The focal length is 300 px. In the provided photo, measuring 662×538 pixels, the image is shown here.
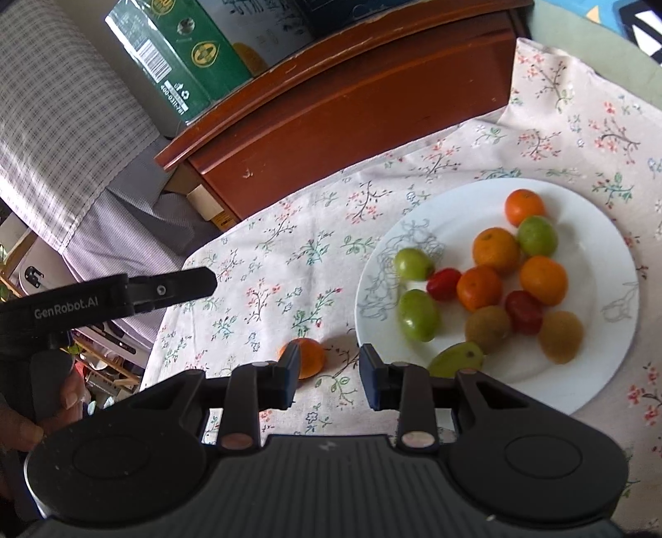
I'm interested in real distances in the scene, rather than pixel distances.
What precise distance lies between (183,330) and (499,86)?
0.486 meters

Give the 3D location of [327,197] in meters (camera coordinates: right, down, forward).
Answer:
(0.002, -0.094, 0.351)

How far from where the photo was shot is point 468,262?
210 millimetres

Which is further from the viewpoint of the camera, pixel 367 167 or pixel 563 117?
pixel 367 167

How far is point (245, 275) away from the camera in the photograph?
362 mm

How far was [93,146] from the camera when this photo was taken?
16.93 inches

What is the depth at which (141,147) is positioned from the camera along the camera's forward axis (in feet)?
1.746

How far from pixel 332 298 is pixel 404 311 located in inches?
3.51

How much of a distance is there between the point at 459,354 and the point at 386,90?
0.908 feet

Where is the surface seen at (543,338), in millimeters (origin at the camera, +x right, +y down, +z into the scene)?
(117, 32, 135)

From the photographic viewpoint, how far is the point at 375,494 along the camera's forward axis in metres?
0.042

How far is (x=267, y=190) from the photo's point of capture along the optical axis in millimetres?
394

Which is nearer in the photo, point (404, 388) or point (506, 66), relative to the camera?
point (404, 388)

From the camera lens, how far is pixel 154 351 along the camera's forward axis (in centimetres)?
36.8

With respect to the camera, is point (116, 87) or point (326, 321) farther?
point (116, 87)

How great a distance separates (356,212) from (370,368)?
0.239 m

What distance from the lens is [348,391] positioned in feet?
0.664

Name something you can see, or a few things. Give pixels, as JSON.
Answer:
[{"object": "white plate", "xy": [612, 264]}]
